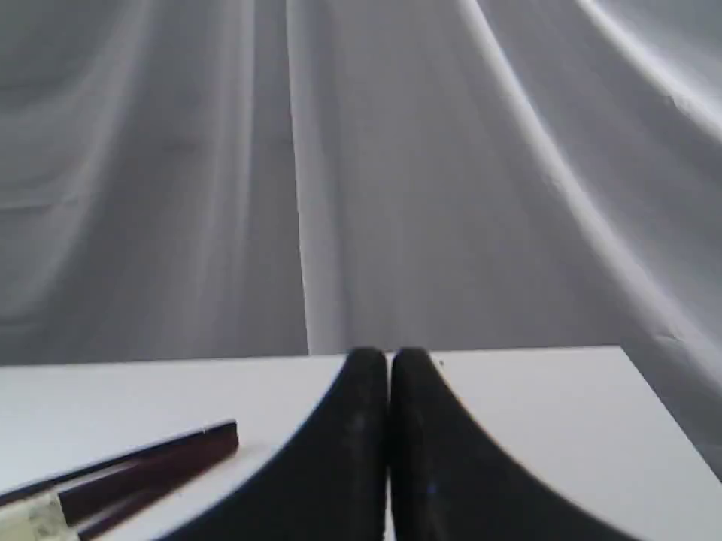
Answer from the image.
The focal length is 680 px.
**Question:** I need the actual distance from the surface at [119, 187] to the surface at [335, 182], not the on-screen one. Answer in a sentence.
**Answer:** They're about 0.49 meters apart.

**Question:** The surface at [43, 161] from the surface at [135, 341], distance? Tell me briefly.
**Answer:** Around 0.45 meters, point to point.

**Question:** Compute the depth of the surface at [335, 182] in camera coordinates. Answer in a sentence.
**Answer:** I'd say 1.42 meters.

